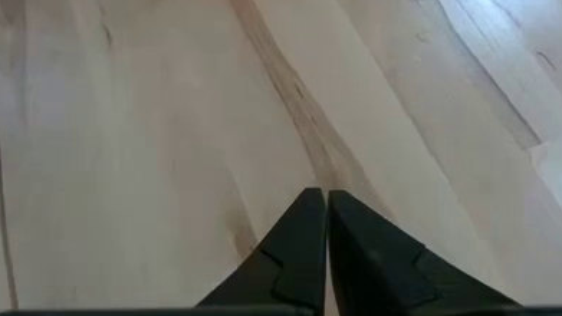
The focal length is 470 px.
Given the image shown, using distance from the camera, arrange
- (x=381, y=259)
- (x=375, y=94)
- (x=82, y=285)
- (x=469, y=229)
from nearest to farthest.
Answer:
(x=381, y=259), (x=82, y=285), (x=469, y=229), (x=375, y=94)

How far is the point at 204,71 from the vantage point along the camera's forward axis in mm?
219

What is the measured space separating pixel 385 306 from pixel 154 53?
185 mm

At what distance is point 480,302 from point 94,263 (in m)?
0.148

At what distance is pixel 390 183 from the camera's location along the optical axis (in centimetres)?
20.3

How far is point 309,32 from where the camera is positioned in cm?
23.8

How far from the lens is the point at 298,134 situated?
209mm

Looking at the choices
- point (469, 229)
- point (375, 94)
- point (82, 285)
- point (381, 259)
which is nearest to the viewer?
point (381, 259)

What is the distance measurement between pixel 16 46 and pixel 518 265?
0.786ft

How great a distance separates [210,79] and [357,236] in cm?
15.1

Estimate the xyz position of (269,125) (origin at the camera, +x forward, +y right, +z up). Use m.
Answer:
(0.209, -0.005, 0.015)

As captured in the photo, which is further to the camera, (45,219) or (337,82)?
(337,82)

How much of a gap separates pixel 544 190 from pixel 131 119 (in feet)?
0.612

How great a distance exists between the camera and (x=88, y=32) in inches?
8.76

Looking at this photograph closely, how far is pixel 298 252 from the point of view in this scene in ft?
0.243

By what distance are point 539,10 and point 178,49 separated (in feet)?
0.686

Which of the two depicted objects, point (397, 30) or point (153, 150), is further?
point (397, 30)

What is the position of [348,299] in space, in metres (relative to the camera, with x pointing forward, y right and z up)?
(0.088, 0.013, -0.026)

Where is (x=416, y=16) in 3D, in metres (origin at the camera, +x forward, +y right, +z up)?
(0.252, 0.075, 0.078)

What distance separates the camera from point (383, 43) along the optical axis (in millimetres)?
240

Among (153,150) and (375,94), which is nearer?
(153,150)

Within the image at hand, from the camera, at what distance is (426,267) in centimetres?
7.0

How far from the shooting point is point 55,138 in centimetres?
19.5
